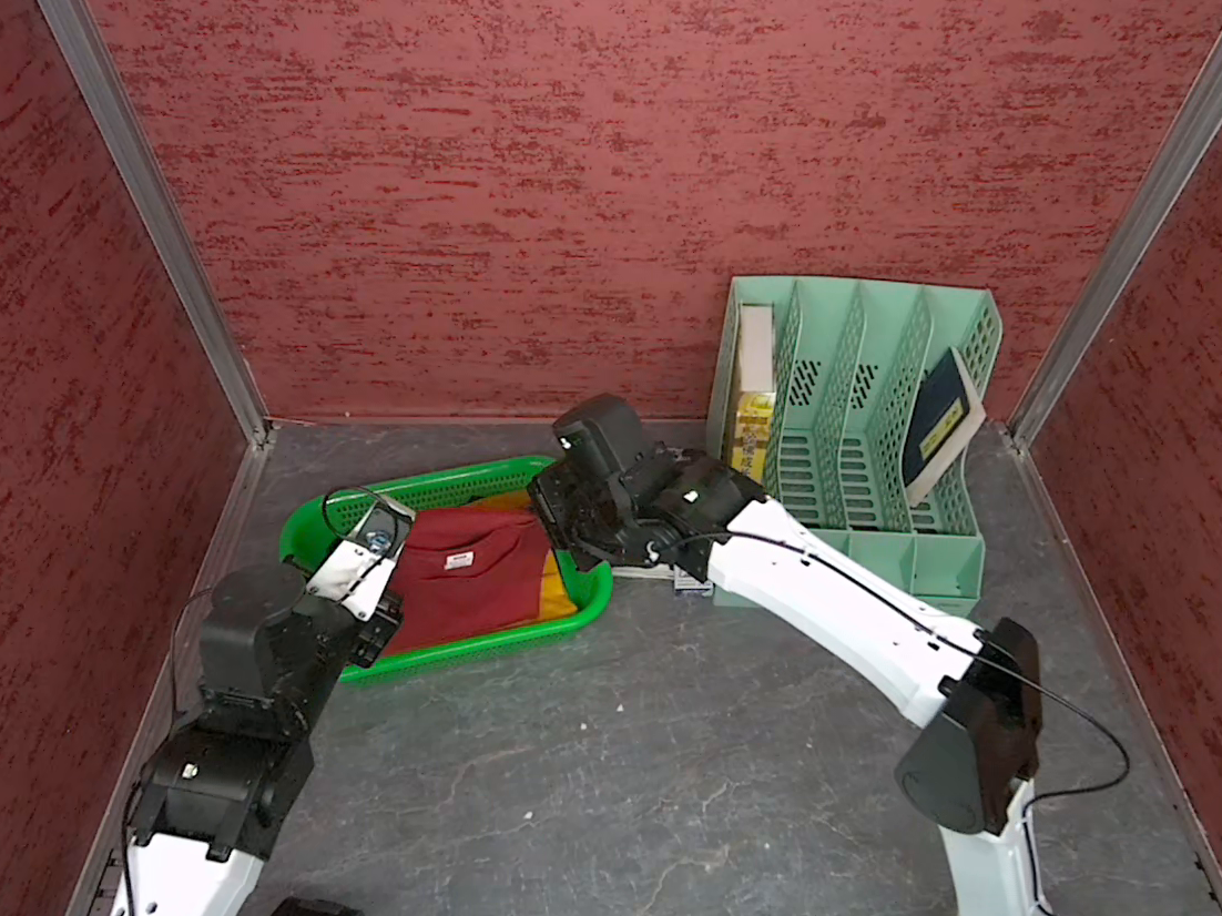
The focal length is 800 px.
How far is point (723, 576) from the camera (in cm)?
57.6
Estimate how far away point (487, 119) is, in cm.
90.3
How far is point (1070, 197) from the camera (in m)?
0.99
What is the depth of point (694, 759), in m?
0.91
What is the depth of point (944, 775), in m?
0.51
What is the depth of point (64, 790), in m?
0.83
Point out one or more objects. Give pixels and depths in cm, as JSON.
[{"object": "dark blue book in organizer", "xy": [946, 411], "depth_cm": 104.7}]
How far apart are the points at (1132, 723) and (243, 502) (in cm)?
122.2
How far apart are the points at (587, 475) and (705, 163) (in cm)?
50.3
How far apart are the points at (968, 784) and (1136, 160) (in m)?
0.83
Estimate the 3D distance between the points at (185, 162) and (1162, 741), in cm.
135.8
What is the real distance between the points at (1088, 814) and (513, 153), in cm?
97.9
